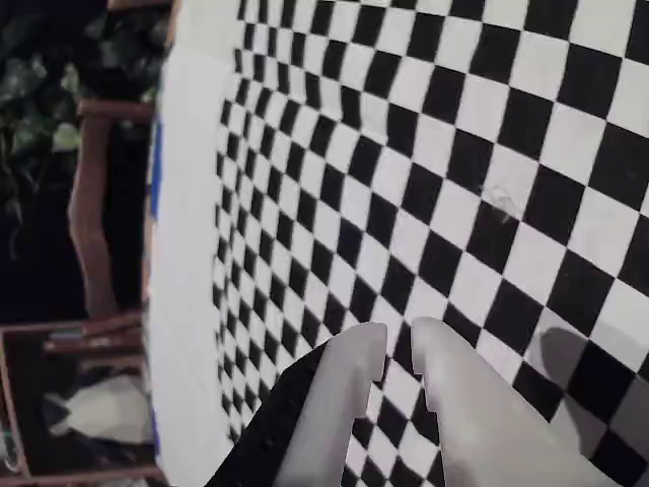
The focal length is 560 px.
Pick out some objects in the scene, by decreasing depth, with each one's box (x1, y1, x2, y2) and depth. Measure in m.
- green leafy plant: [0, 9, 168, 258]; 0.803 m
- wooden shelf: [0, 309, 142, 337]; 0.751 m
- wooden shelf: [77, 98, 155, 123]; 0.747 m
- black and white checkered cloth: [214, 0, 649, 487]; 0.186 m

